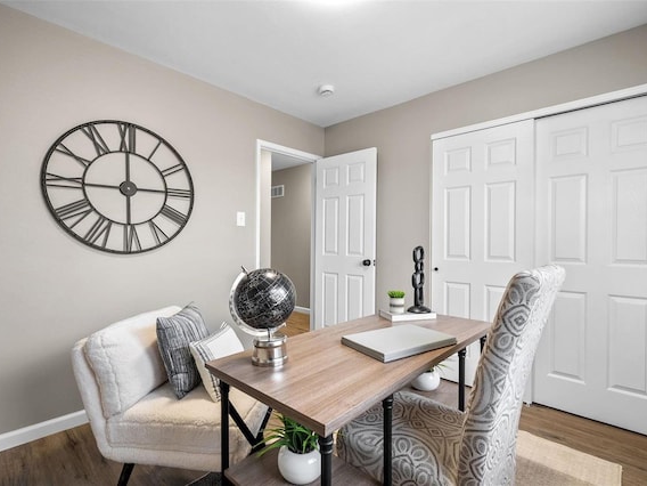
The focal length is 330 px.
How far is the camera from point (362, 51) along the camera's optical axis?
224 centimetres

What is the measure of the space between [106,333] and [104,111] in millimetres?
1552

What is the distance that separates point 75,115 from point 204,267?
4.21ft

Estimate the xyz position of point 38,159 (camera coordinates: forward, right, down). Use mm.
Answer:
(2009, -1645, -485)

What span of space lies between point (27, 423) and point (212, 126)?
2.28 meters

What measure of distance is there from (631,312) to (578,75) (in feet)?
5.05

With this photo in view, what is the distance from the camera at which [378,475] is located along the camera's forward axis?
3.28 feet

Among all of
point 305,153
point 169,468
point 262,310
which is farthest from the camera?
point 305,153

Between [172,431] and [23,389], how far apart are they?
125 cm

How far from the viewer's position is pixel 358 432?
111 centimetres

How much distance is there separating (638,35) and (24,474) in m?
4.12

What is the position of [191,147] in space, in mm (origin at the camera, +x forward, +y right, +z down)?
(2654, -1020, -744)

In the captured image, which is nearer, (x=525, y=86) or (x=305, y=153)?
(x=525, y=86)

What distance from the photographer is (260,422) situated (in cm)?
140

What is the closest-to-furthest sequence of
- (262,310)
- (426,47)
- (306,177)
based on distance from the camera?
(262,310) → (426,47) → (306,177)

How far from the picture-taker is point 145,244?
2.40m

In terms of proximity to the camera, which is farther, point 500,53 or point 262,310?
point 500,53

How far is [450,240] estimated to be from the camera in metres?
2.69

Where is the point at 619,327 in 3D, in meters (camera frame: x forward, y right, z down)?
(1.98, 1.83, 0.52)

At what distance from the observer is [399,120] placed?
3.04 m

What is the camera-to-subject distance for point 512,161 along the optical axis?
237 centimetres

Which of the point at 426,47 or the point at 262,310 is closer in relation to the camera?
the point at 262,310

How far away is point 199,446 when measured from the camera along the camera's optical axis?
4.38 ft
